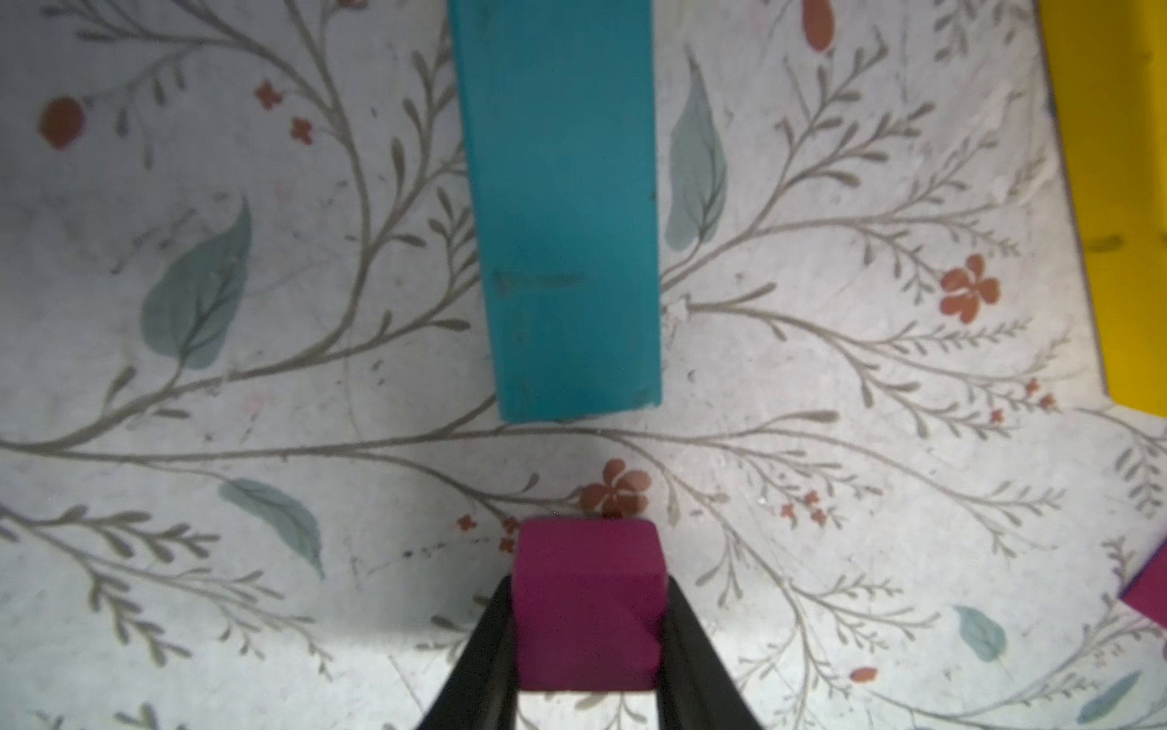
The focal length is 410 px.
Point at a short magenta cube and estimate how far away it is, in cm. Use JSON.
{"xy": [589, 579], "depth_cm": 7.5}
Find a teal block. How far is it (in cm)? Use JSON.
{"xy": [553, 62], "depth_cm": 5.8}
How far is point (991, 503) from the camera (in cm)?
10.3
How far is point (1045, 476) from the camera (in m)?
0.103
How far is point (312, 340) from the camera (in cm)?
7.7
